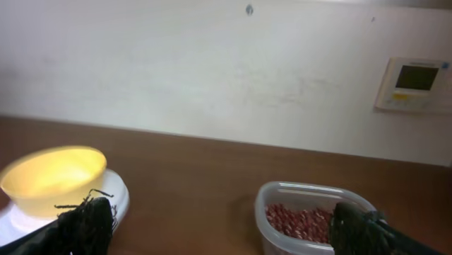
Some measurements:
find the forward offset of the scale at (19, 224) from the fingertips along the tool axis about 5.3 inches
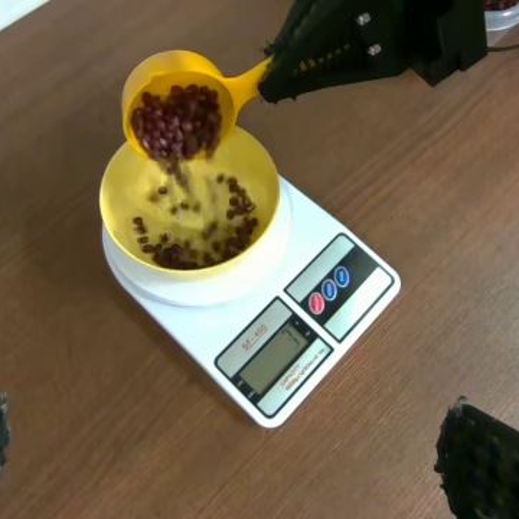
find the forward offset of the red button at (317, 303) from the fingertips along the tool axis about 8.8 inches
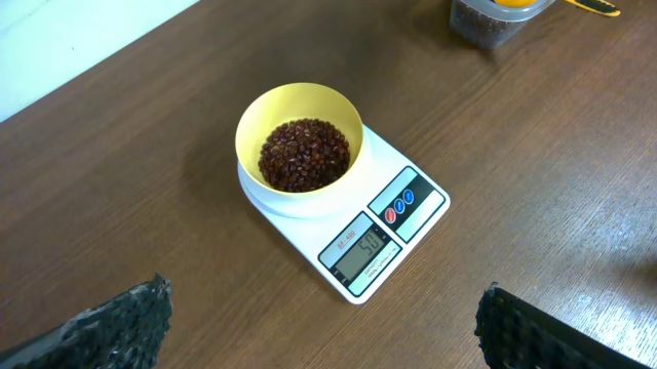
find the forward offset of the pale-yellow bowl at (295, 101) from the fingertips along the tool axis about 10.9 inches
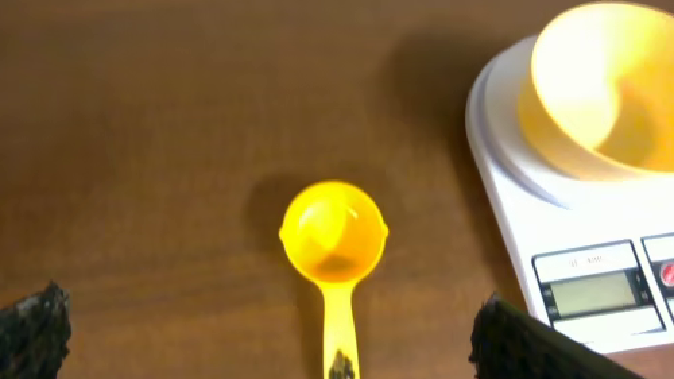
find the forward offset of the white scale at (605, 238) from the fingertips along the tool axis about 6.4 inches
